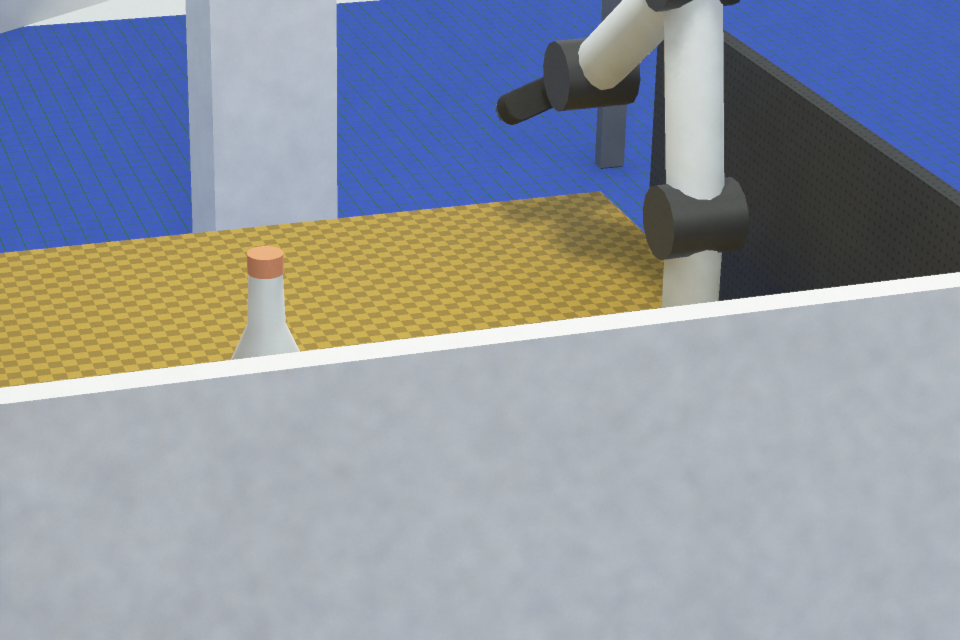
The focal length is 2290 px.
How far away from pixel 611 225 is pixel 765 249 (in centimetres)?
23.8

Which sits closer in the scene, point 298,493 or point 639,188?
point 298,493

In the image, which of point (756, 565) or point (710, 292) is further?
point (710, 292)

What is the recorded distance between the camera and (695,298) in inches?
93.48

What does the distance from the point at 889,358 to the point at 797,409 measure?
6.6 centimetres

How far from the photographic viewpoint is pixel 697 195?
2332mm

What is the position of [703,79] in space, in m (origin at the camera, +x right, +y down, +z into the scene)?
(0.224, -0.241, 2.303)

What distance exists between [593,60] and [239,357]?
0.726 meters

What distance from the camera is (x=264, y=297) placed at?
74.14 inches

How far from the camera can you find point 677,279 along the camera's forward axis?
2371 mm

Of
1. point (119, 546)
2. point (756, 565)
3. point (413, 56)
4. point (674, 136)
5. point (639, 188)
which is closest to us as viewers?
point (119, 546)

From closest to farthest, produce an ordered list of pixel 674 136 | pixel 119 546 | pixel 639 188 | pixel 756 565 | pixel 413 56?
1. pixel 119 546
2. pixel 756 565
3. pixel 674 136
4. pixel 639 188
5. pixel 413 56

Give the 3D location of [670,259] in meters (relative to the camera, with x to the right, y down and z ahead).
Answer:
(0.197, -0.063, 2.370)

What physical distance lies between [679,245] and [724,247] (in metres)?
0.056

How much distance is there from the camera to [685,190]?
233.4cm

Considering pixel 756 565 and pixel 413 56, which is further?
pixel 413 56

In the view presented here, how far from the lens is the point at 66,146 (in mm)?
5442

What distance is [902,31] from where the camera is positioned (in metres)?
6.450

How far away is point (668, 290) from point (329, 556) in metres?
1.099

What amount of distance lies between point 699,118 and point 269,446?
110.8 cm

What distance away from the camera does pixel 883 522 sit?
1.461 meters

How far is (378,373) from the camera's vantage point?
4.258 feet

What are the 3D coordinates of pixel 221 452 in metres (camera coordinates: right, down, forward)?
(-0.145, 0.074, 1.285)
